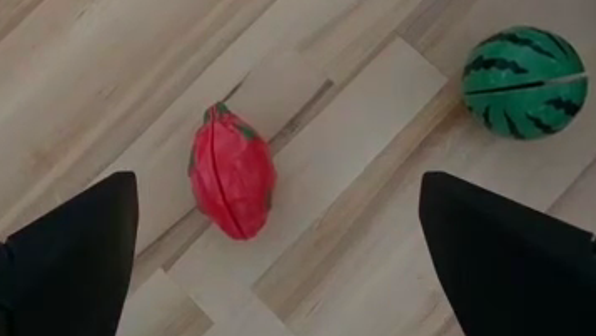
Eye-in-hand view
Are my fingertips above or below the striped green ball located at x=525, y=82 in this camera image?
Below
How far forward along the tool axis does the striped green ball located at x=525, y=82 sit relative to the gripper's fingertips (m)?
About 0.171 meters
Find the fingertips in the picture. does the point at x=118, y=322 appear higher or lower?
Lower
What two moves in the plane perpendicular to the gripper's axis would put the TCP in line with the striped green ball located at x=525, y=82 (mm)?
140 millimeters to the right; 27 millimeters down
